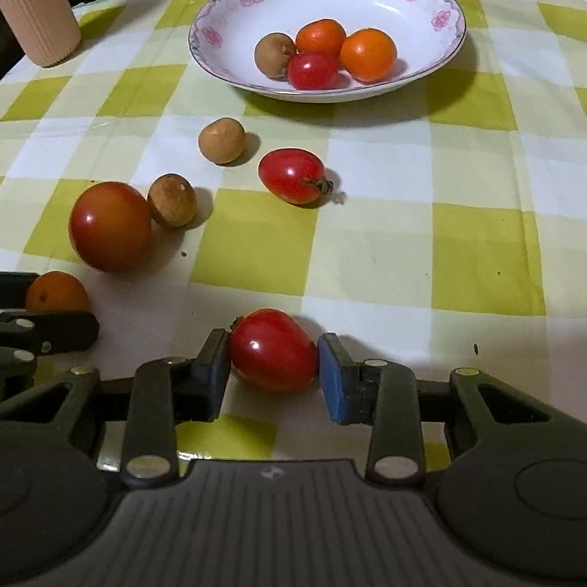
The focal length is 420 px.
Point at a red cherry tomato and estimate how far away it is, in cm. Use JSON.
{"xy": [272, 352], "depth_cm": 13.1}
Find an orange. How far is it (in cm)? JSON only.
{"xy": [369, 51], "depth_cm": 21.7}
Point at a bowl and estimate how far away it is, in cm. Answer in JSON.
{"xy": [395, 0], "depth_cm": 27.2}
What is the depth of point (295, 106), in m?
0.25
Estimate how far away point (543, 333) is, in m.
0.15
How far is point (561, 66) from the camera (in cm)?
22.9
